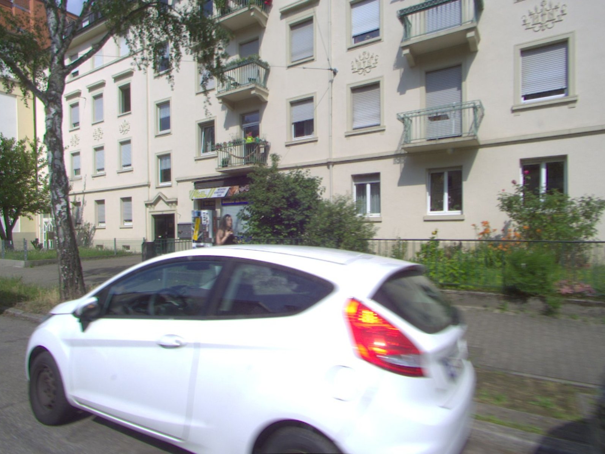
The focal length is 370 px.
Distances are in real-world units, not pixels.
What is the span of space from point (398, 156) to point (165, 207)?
13212 mm

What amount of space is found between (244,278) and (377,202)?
12608mm

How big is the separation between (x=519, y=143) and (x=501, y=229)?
255 centimetres

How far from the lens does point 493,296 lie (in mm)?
6381

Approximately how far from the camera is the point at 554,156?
10.9 meters

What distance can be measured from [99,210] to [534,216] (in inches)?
955

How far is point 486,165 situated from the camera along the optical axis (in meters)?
11.8

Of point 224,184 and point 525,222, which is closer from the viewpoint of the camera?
point 525,222

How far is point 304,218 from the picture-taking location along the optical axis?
32.2 feet

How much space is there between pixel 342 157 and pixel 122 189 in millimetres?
14796

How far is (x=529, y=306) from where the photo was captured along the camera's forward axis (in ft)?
20.0

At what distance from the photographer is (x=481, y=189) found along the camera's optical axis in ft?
39.1

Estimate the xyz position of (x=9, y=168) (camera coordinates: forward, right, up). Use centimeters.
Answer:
(2077, -1630, 311)

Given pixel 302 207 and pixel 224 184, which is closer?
pixel 302 207

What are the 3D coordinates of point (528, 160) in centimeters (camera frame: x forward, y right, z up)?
(1140, 695, 195)

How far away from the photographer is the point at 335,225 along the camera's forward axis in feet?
26.5

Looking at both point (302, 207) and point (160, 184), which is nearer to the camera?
point (302, 207)

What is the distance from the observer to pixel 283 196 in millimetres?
9885

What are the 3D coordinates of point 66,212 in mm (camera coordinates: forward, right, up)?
(7781, -4927, 301)

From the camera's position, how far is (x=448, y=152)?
12.4m

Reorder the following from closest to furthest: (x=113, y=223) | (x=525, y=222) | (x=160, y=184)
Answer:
(x=525, y=222)
(x=160, y=184)
(x=113, y=223)

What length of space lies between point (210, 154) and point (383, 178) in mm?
9415

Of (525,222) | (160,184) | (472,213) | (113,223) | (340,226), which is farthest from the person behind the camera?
(113,223)
